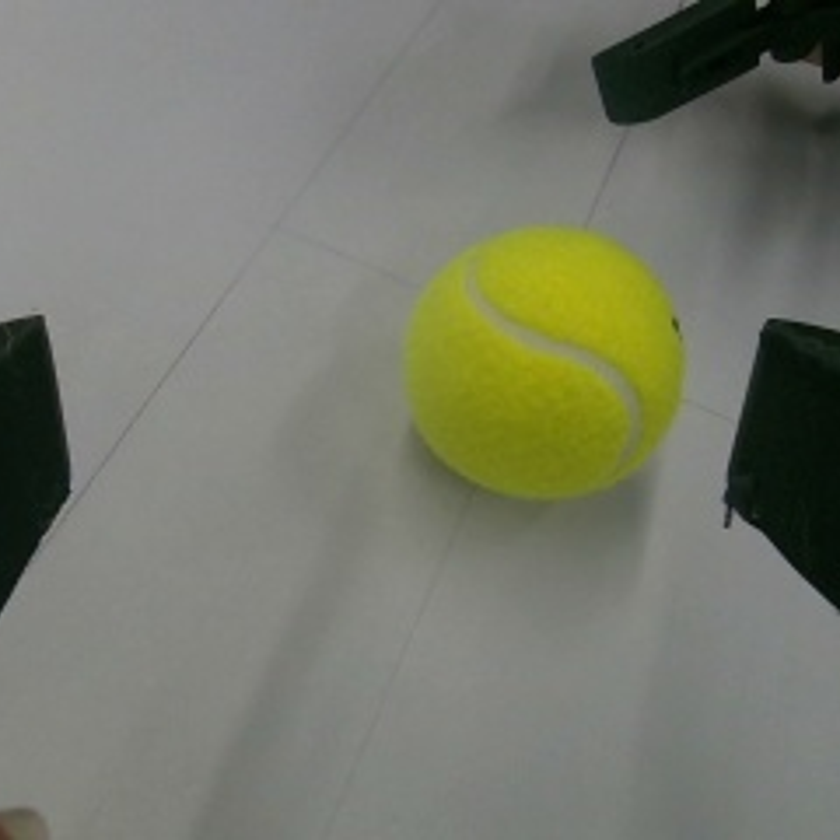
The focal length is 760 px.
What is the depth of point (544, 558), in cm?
20.0
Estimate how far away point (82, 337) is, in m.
0.22
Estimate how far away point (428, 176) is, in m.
0.27
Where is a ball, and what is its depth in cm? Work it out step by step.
Pixel: (547, 358)
Endpoints: (407, 364), (684, 364)
Size in the image = 684 - 407 = 277 px
True size ≈ 6.1 cm
Distance from the camera = focal length × true size / size in the image = 760 × 6.1 / 277 = 16.7 cm
